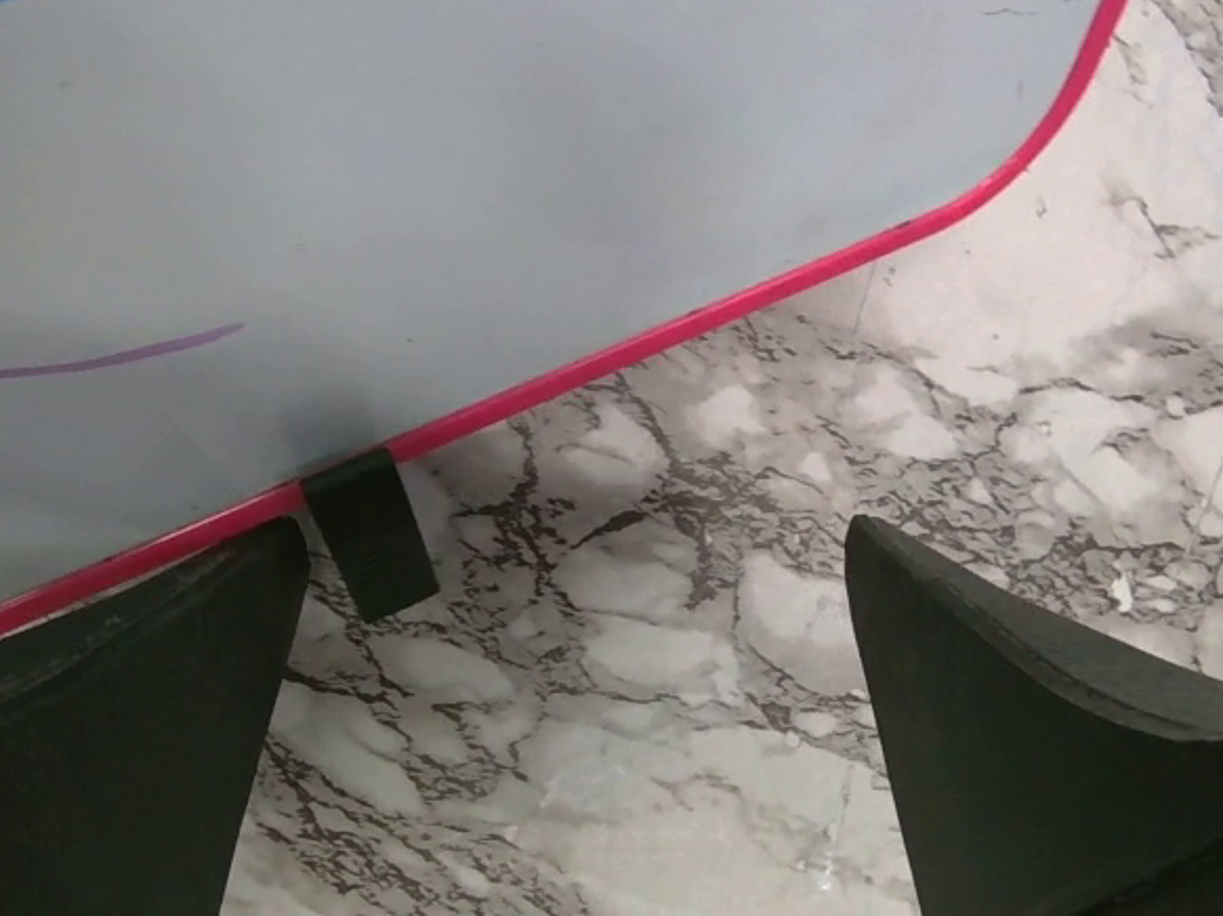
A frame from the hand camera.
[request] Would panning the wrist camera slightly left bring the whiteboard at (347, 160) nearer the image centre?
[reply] yes
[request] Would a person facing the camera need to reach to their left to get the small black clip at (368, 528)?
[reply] no
